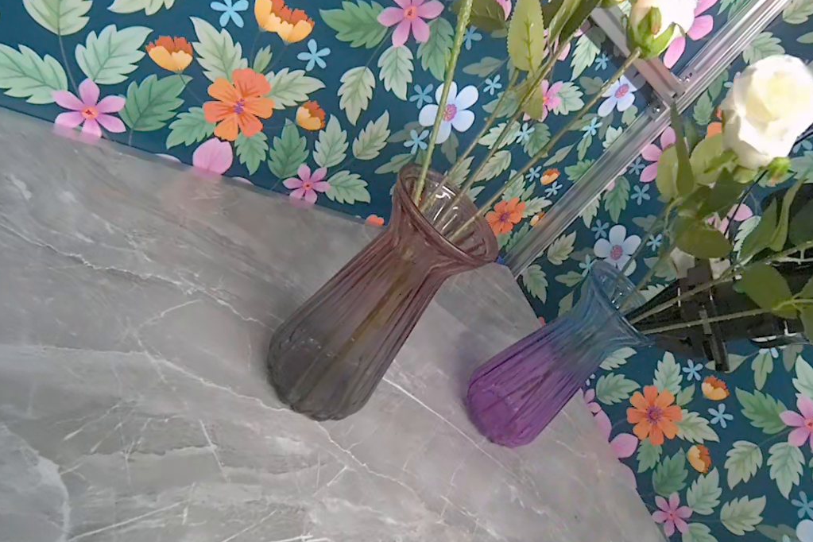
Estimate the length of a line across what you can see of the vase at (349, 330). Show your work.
Real size ≈ 23.0 cm
Opposite edges: (287, 405), (464, 195)
Size in pixels = sqrt((464 - 287)^2 + (405 - 195)^2) = 275 px
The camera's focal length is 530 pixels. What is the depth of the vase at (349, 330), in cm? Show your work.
Distance from the camera = focal length * real size / size in pixels = 530 * 23.0 / 275 = 44.3 cm
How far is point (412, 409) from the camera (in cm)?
58.7
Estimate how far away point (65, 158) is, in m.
0.471
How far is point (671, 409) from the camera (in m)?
0.891
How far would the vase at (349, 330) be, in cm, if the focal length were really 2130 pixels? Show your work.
Distance from the camera = focal length * real size / size in pixels = 2130 * 23.0 / 275 = 178.1 cm
